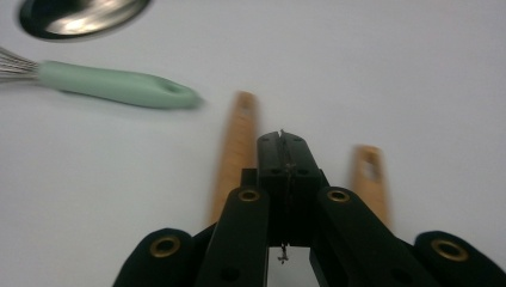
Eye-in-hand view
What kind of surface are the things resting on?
A plain white or pale grey surface.

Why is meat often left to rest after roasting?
Resting lets the juices settle, so less runs out when the meat is cut.

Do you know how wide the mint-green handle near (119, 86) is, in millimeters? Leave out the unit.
24

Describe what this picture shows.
A black gripper reaches over a pale surface with a green-handled whisk, two wooden handles and part of a shiny metal object on it.

